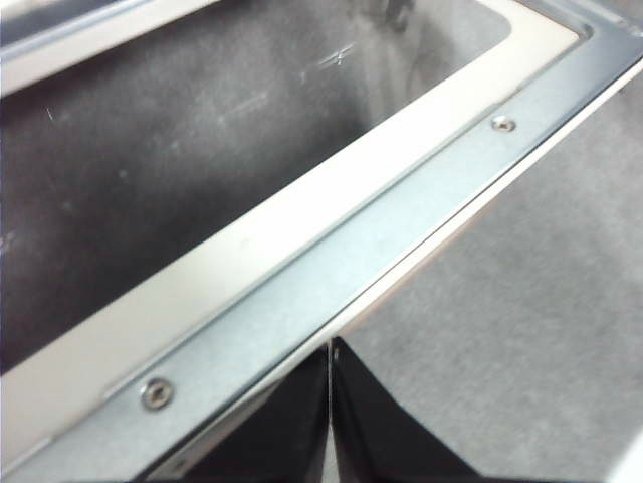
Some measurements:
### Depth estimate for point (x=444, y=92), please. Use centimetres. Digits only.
15.2

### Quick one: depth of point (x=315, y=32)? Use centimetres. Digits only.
25.1

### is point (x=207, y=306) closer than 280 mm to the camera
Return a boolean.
True

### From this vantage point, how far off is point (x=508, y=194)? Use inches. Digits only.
9.9

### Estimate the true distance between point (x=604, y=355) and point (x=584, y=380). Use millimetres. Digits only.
20

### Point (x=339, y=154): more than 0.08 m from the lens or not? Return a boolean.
True

